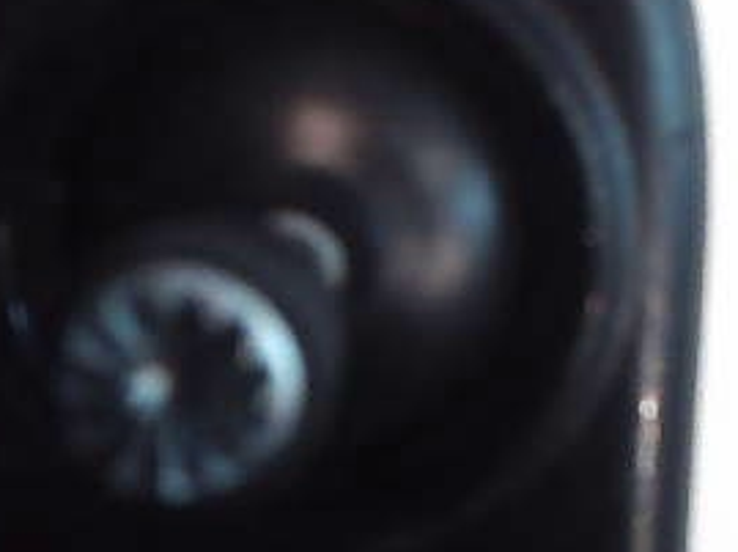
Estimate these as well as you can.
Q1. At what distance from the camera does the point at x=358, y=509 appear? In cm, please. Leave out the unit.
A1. 6.4

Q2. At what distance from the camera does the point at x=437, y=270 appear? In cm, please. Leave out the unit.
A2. 6.1

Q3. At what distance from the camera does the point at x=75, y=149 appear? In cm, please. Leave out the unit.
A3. 6.4

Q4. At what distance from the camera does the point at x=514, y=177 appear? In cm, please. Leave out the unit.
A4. 6.1

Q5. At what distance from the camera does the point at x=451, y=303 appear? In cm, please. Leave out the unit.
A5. 6.2

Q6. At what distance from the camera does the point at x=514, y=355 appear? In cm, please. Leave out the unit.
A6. 6.2

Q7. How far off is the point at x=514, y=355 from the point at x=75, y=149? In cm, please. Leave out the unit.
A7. 2.4

